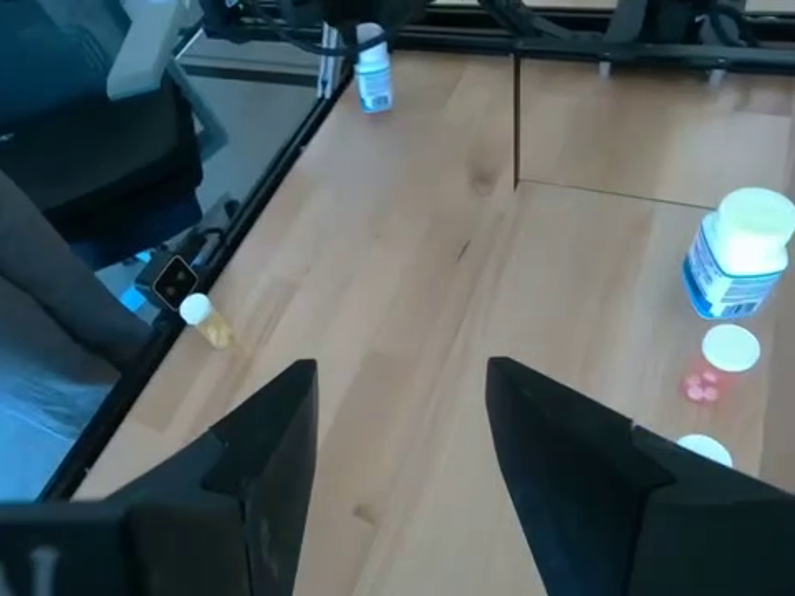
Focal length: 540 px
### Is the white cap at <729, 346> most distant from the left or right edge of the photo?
Left

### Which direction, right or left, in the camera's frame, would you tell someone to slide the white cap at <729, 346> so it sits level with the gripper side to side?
Left

